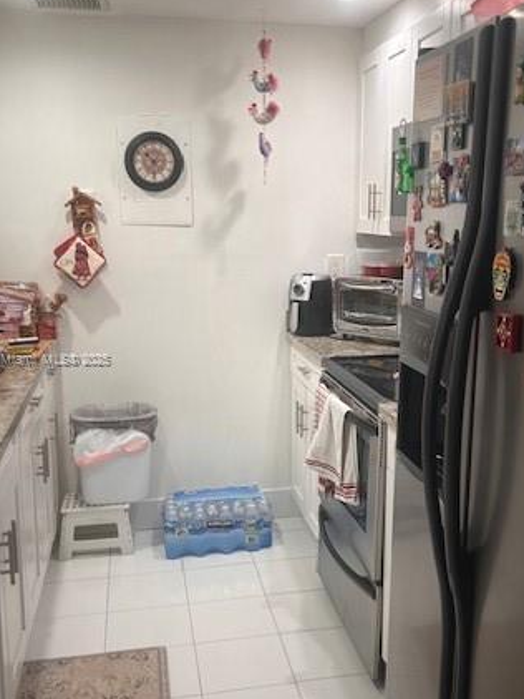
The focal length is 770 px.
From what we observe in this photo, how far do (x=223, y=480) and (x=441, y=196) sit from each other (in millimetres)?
2895

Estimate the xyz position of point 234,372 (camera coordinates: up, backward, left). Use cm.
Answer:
(-12, -403, 14)

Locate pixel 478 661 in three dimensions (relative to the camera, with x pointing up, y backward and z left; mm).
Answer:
(-570, -1369, -395)

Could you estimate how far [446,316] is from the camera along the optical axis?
4.41 ft

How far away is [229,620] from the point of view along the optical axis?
3.10 meters

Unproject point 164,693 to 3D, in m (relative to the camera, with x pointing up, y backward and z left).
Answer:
(-1.17, -2.62, 0.33)

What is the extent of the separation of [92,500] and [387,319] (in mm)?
1642

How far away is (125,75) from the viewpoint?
371cm

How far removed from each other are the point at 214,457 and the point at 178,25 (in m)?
2.15

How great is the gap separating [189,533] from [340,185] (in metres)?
1.92

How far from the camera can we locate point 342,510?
9.46ft

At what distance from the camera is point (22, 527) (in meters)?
2.66

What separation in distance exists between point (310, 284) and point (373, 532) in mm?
1607

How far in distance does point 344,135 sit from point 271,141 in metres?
0.39

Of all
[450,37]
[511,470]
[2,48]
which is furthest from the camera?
[2,48]

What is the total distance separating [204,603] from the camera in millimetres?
3249

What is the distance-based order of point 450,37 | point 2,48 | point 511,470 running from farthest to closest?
point 2,48 → point 450,37 → point 511,470

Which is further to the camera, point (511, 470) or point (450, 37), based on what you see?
point (450, 37)

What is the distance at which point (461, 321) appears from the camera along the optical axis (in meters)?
1.30

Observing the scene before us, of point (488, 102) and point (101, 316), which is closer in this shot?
point (488, 102)

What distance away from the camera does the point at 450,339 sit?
1.41 meters

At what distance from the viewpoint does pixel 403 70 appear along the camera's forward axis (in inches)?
127

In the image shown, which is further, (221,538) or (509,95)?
(221,538)
